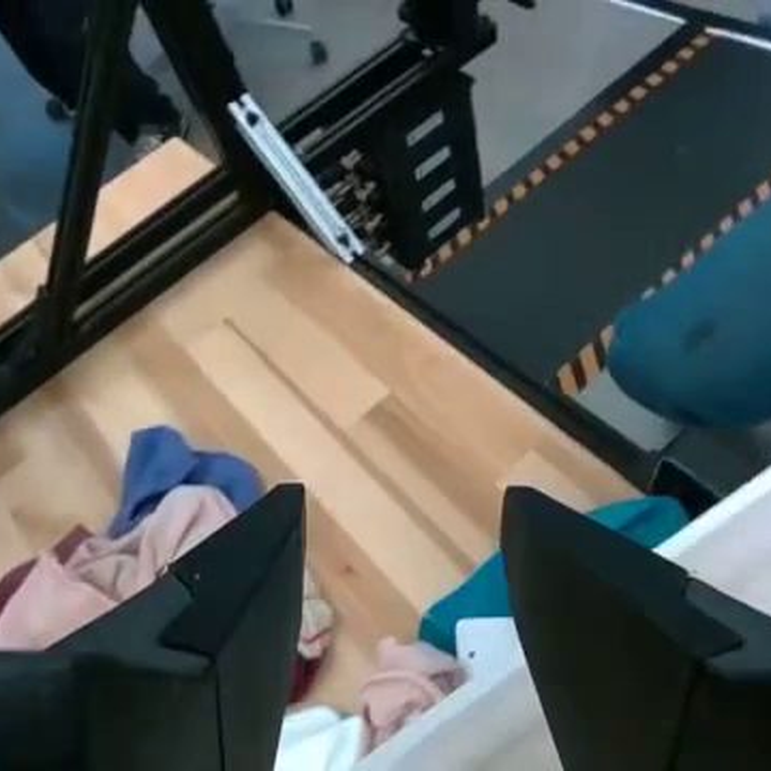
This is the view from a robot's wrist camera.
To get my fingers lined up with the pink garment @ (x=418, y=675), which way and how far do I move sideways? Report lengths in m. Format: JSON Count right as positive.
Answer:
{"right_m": 0.025}
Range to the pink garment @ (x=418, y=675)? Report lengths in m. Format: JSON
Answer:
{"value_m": 0.329}
